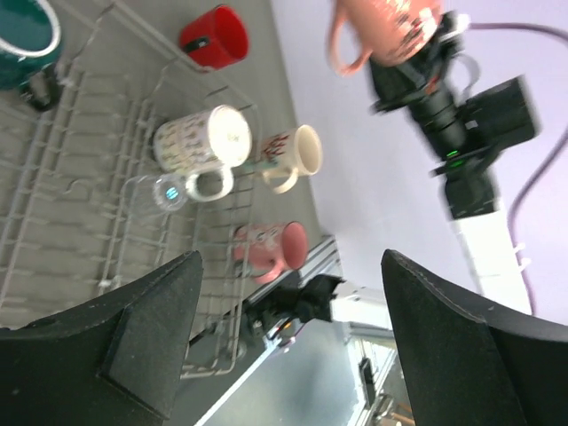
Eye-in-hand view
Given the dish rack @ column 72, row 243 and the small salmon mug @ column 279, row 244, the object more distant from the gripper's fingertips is the small salmon mug.
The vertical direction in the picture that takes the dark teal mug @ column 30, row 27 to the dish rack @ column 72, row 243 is down.
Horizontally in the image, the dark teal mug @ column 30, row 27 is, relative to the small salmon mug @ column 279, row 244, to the left.
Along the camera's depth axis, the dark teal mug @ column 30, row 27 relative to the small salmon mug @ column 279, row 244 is closer.
